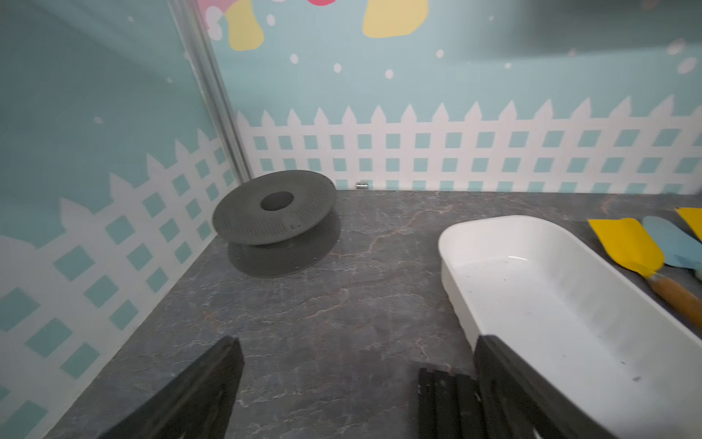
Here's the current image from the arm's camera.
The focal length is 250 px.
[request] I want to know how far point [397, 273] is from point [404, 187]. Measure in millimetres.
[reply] Approximately 256 millimetres.
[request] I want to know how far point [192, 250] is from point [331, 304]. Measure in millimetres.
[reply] Approximately 319 millimetres.
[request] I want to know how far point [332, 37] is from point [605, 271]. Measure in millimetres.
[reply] Approximately 491 millimetres.
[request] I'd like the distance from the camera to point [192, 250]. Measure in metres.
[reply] Approximately 0.470 metres.
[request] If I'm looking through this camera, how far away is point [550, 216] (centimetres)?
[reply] Approximately 42.7 centimetres.
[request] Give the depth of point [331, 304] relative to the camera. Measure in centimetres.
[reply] Approximately 32.3 centimetres.
